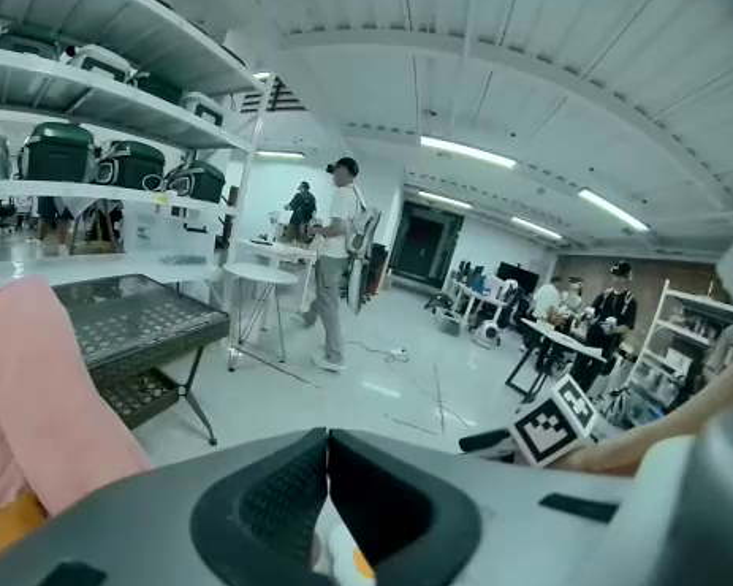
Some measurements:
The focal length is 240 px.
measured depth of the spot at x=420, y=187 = 529 centimetres
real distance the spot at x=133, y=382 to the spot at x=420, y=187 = 582 centimetres
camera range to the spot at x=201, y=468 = 5 centimetres
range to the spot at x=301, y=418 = 122 centimetres
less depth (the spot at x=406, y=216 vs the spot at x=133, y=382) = the spot at x=133, y=382
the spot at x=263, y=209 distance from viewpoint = 490 centimetres
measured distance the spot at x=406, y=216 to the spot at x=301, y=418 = 511 centimetres
